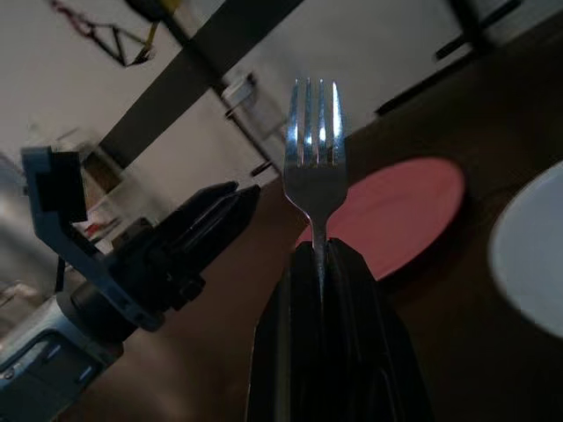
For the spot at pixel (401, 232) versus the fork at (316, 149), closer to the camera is the fork at (316, 149).
